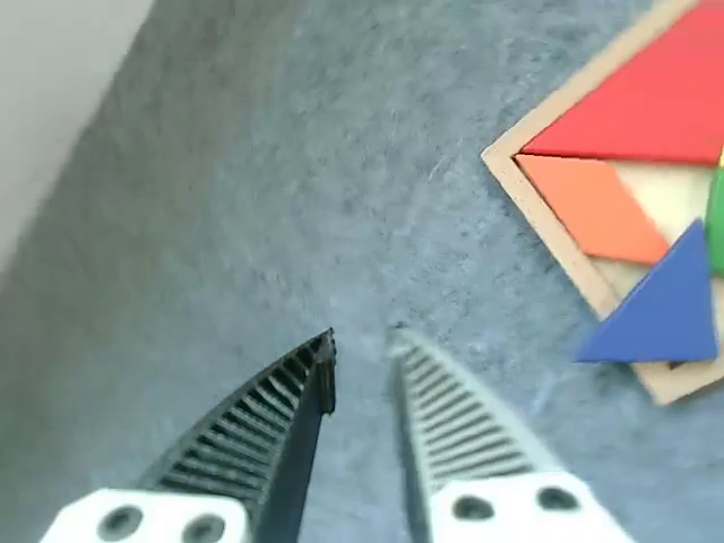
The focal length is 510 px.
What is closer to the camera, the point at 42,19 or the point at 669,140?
the point at 669,140

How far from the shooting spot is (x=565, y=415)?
21.2cm

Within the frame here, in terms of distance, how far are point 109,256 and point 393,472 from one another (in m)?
0.240

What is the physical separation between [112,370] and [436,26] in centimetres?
29.4

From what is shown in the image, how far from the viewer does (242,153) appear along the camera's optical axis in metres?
0.296

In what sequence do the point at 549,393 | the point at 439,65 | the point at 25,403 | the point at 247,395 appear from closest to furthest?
the point at 247,395 < the point at 549,393 < the point at 439,65 < the point at 25,403

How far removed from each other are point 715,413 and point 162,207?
0.307 m

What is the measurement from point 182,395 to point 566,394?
0.222 meters

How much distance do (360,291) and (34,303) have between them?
28.6cm

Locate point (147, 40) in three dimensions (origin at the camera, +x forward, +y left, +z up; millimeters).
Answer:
(335, 140, 151)

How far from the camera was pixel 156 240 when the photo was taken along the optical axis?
12.94 inches

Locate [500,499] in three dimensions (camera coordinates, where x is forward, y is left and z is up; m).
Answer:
(0.074, -0.020, -0.033)

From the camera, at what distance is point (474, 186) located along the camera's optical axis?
0.230m

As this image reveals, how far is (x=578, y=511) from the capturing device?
2.82 inches

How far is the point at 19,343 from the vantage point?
1.325 ft

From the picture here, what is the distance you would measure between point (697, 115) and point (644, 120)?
0.017m

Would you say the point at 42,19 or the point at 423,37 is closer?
the point at 423,37

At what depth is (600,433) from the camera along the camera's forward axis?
206mm

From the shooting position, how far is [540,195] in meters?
0.209

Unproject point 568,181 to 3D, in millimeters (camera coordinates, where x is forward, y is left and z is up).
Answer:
(203, -82, 36)

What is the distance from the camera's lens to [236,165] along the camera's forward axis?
0.297 metres

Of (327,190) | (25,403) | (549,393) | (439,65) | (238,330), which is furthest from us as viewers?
(25,403)

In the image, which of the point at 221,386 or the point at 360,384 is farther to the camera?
the point at 221,386
